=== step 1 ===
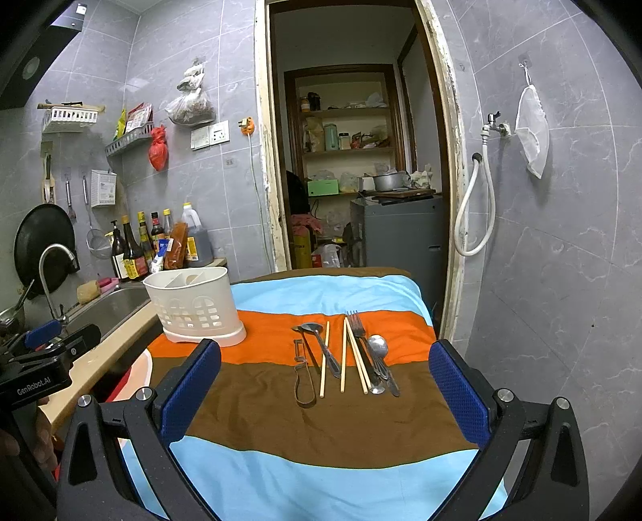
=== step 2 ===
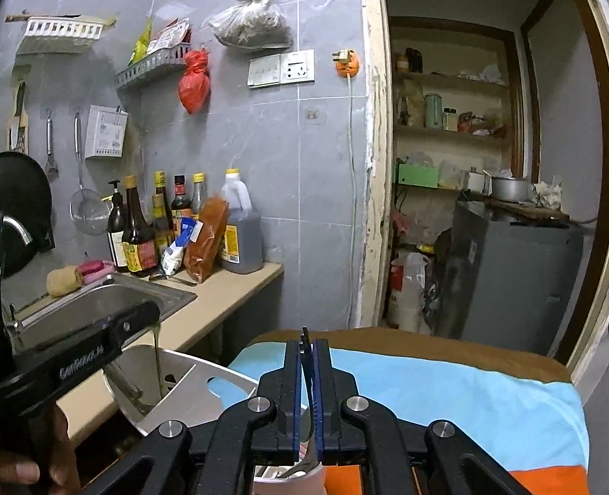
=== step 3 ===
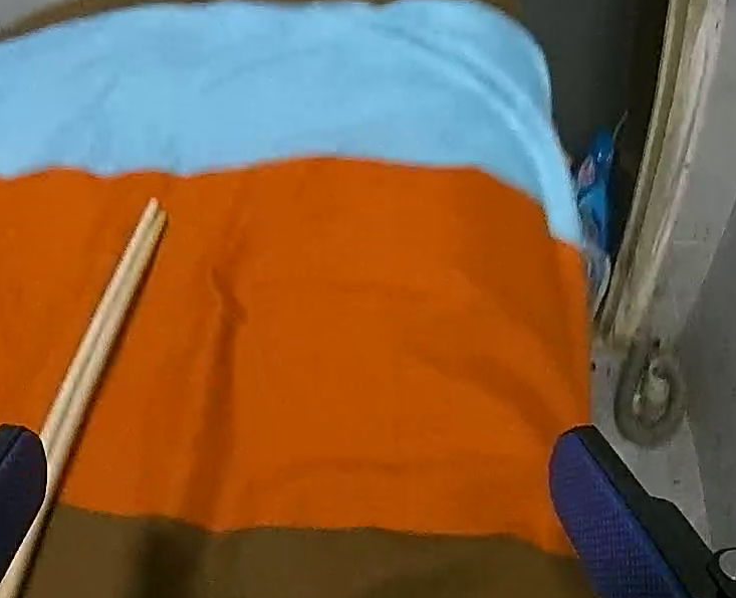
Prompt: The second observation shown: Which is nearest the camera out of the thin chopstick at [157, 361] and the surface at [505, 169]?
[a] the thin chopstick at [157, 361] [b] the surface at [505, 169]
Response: a

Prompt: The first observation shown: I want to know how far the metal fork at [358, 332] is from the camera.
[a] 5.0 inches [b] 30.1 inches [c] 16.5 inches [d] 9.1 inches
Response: c

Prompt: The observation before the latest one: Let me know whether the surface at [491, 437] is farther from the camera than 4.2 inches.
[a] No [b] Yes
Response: b

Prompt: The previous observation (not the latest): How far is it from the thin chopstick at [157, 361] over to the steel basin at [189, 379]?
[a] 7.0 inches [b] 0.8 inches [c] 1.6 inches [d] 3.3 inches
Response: c

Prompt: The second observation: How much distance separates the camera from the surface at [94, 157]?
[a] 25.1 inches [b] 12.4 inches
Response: a

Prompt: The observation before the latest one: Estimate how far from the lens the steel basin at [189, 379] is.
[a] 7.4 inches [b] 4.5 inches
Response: a

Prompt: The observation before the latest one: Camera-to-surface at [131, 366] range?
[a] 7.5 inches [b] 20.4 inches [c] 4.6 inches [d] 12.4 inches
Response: a

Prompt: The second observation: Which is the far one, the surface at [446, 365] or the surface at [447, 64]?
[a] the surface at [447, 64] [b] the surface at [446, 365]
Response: a

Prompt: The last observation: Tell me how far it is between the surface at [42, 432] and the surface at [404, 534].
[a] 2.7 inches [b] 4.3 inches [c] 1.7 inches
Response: b

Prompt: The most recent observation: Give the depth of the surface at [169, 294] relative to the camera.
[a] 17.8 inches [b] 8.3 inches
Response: b

